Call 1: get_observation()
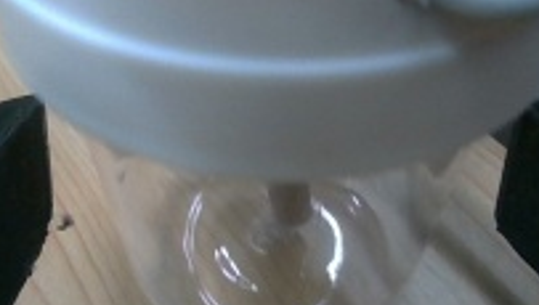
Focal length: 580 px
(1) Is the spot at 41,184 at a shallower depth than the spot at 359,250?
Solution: yes
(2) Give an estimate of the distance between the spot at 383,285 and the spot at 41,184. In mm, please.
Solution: 92
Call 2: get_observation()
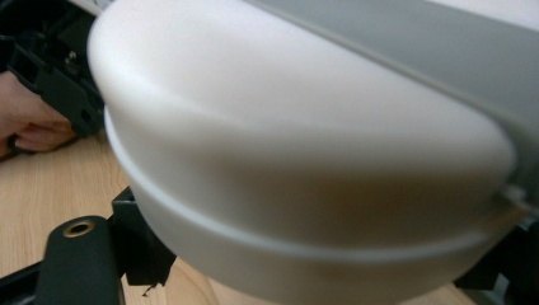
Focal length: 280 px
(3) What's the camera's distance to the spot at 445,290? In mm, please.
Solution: 160
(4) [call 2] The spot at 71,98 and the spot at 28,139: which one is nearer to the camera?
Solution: spot at 71,98
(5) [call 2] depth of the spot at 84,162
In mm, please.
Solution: 259
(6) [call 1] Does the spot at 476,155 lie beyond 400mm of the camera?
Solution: no
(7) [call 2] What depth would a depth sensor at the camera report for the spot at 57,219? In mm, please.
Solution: 214
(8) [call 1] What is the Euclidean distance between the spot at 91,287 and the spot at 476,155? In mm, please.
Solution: 114
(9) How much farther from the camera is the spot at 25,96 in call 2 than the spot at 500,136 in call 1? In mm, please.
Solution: 47
